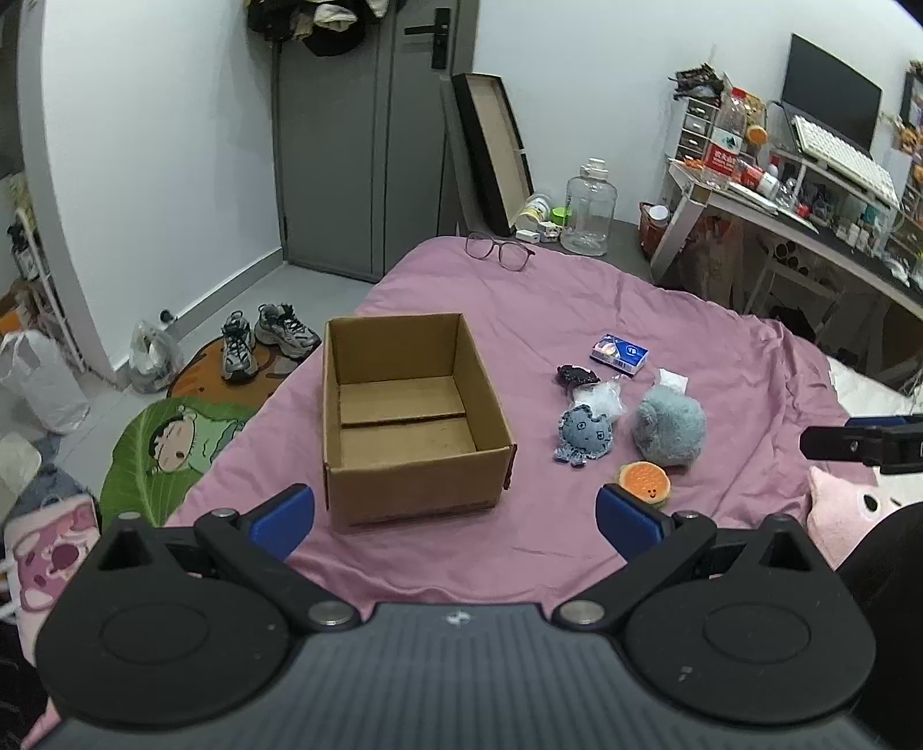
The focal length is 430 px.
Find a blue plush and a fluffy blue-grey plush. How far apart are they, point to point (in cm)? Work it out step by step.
Blue plush: pixel (584, 433), depth ≈ 45.2 cm
Fluffy blue-grey plush: pixel (668, 431), depth ≈ 40.7 cm
Gap across the image ≈ 8.1 cm
Depth gap = 45.2 - 40.7 = 4.5 cm
Total distance = √(gap across the image² + depth gap²) = √(8.1² + 4.5²) = 9.3 cm
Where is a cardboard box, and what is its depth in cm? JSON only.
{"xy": [418, 438], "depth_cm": 46.5}
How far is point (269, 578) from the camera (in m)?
0.066
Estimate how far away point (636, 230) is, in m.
1.133
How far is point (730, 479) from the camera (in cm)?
42.2
